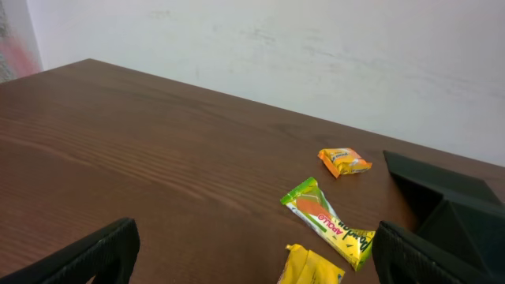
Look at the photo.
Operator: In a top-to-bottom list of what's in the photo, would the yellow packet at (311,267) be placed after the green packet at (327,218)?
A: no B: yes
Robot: B: yes
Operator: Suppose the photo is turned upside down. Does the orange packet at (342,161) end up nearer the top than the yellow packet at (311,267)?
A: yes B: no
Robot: B: no
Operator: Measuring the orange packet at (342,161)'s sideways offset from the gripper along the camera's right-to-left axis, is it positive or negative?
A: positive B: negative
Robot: B: negative
